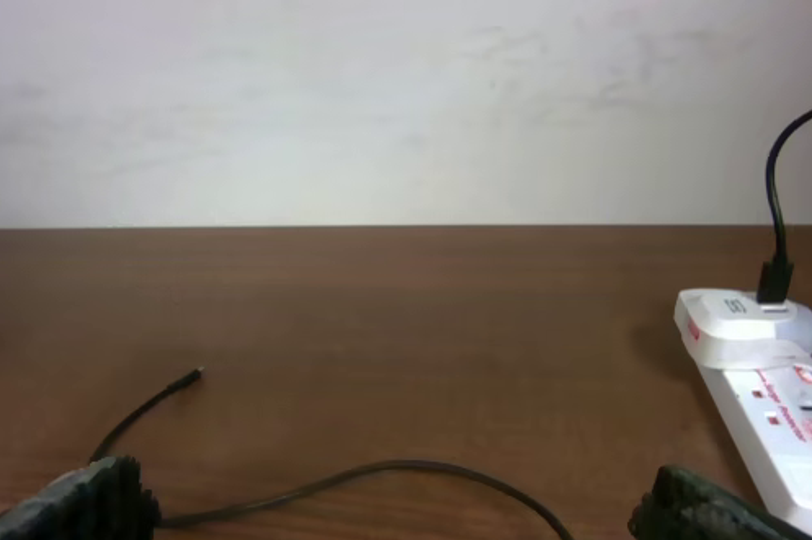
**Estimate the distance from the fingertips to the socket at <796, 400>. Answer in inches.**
12.4

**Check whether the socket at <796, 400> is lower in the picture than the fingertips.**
no

